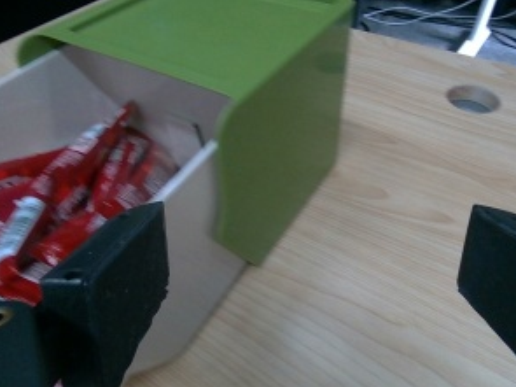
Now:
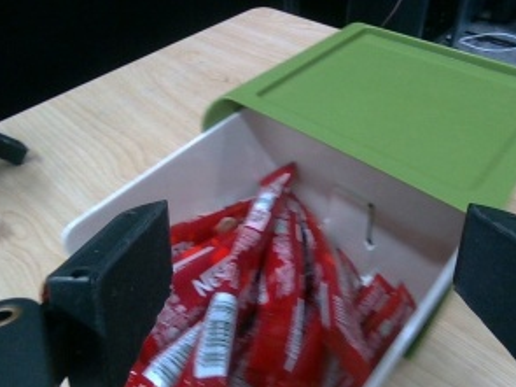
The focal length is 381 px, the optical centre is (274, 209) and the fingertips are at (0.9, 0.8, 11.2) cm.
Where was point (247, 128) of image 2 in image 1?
[75, 68]
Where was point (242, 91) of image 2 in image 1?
[56, 28]
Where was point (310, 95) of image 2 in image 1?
[124, 28]
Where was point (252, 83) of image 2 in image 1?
[67, 20]
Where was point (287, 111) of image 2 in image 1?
[101, 42]
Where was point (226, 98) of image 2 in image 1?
[38, 34]
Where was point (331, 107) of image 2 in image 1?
[141, 35]
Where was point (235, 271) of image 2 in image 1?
[45, 181]
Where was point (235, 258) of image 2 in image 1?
[48, 172]
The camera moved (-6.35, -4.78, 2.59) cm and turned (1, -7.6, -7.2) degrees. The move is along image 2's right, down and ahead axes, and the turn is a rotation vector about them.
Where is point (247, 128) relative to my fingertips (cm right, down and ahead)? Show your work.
Same point in image 1: (75, 68)
Lens distortion: small
Corrected for the turn = (75, 68) rotated by (-1, 7.6, 7.2) degrees = (154, 64)
Parallax in x = 154 - 247 = -93 px
Pixels from centre = 154 - 274 = -120 px
Depth = (focal length * move right - pixels from centre * move ahead) / parallax = (381 * (-6.35) - (-120) * 2.59) / (-93) = (-2419.35 - (-310.8)) / (-93) = -2108.55 / (-93) = 22.7 cm
Right of the camera = (x - centre x) * depth / focal length = (247 - 274) * 22.7 / 381 = -1.6 cm
Down from the camera = (y - centre y) * depth / focal length = (128 - 209) * 22.7 / 381 = -4.8 cm
Offset = (right, down, depth) - fingertips = (-1.6, -4.8, 22.7) - (0.9, 0.8, 11.2) = (-2.5, -5.6, 11.5) cm
Between the fingers? no
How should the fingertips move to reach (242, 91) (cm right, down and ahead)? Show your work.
Same point in image 1: (56, 28)
Lens distortion: small
Corrected for the turn = (56, 28) rotated by (-1, 7.6, 7.2) degrees = (142, 25)
Parallax in x = 142 - 242 = -100 px
Pixels from centre = 142 - 274 = -132 px
Depth = (focal length * move right - pixels from centre * move ahead) / parallax = (381 * (-6.35) - (-132) * 2.59) / (-100) = (-2419.35 - (-341.88)) / (-100) = -2077.47 / (-100) = 20.8 cm
Right of the camera = (x - centre x) * depth / focal length = (242 - 274) * 20.8 / 381 = -1.7 cm
Down from the camera = (y - centre y) * depth / focal length = (91 - 209) * 20.8 / 381 = -6.4 cm
Offset = (right, down, depth) - fingertips = (-1.7, -6.4, 20.8) - (0.9, 0.8, 11.2) = (-2.6, -7.2, 9.6) cm
Between the fingers? no
